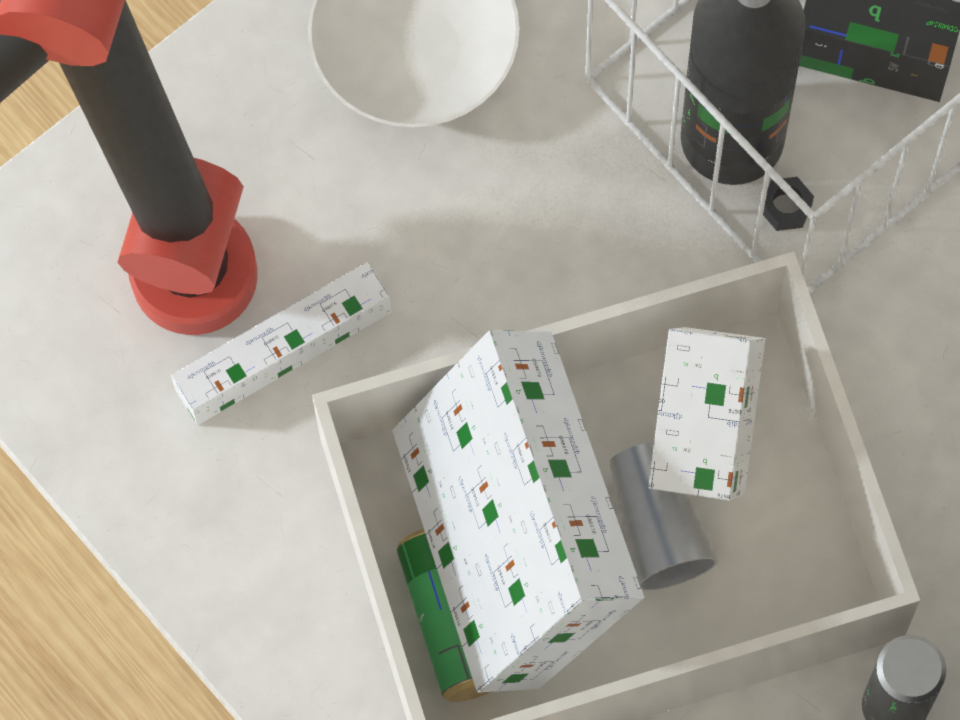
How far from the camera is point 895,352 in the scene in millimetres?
2863

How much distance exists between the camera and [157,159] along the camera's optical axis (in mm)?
2585

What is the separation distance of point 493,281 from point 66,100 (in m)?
1.111

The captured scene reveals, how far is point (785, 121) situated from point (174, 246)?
1.678 feet

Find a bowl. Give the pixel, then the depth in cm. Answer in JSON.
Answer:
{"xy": [413, 55], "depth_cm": 294.9}

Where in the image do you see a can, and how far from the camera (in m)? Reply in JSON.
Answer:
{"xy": [904, 680], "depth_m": 2.639}

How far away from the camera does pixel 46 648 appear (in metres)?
3.670

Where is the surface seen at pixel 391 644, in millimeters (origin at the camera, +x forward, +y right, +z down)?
(2668, -68, 218)

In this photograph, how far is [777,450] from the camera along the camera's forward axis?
9.301ft

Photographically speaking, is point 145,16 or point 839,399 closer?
point 839,399

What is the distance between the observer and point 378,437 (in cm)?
284.3

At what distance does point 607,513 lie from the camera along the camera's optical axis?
2648mm

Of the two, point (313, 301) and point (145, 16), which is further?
point (145, 16)

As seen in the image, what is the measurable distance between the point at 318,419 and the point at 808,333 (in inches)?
15.52

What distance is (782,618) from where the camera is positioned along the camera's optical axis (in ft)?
9.154

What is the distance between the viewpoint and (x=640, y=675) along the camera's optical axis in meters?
2.657

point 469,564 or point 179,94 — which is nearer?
point 469,564

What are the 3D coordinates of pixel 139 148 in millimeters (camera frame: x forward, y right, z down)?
(2556, -250, -156)

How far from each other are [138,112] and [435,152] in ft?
1.538
